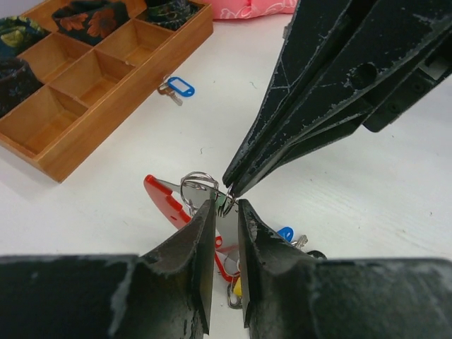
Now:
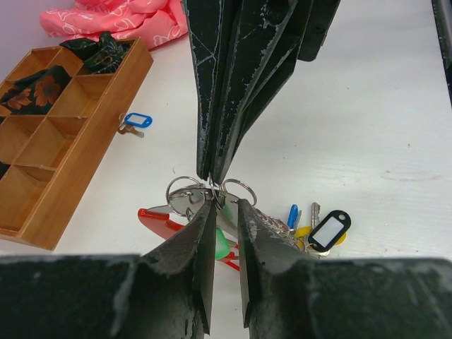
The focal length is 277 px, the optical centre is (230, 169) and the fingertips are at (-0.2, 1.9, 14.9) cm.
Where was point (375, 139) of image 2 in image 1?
[401, 196]
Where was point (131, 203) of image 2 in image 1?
[147, 165]
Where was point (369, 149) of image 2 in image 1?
[393, 203]
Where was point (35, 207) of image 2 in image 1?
[59, 138]
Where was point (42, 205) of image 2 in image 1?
[65, 137]
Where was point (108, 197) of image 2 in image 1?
[128, 151]
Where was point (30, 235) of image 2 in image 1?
[45, 162]
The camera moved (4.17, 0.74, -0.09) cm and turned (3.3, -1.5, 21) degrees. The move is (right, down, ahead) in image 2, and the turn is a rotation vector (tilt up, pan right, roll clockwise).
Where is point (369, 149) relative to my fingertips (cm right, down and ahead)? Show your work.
In image 1: (393, 203)
Lens distortion: small
With the camera's turn undone = (393, 203) rotated by (-3.3, 1.5, -21) degrees = (408, 156)
Disparity in x = 408 - 369 = 39 px
Pixels from centre = 408 - 230 = 178 px
Depth = (focal length * move right - pixels from centre * move ahead) / disparity = (277 * 4.17 - 178 * (-0.09)) / 39 = (1155.09 - (-16.02)) / 39 = 1171.11 / 39 = 30.0 cm
Right of the camera: about 15.2 cm
Down from the camera: about -2.2 cm
From the fingertips = (right, down, depth) - fingertips = (15.2, -2.2, 30.0) - (-0.2, 1.9, 14.9) = (15.4, -4.1, 15.1) cm
Between the fingers? no
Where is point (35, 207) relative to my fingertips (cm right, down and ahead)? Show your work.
In image 1: (59, 138)
Lens distortion: small
With the camera's turn undone = (59, 138) rotated by (-3.3, 1.5, -21) degrees = (72, 215)
Disparity in x = 72 - 35 = 37 px
Pixels from centre = 72 - 230 = -158 px
Depth = (focal length * move right - pixels from centre * move ahead) / disparity = (277 * 4.17 - (-158) * (-0.09)) / 37 = (1155.09 - 14.22) / 37 = 1140.87 / 37 = 30.8 cm
Right of the camera: about -22.0 cm
Down from the camera: about 4.4 cm
From the fingertips = (right, down, depth) - fingertips = (-22.0, 4.4, 30.8) - (-0.2, 1.9, 14.9) = (-21.8, 2.5, 15.9) cm
Between the fingers? no
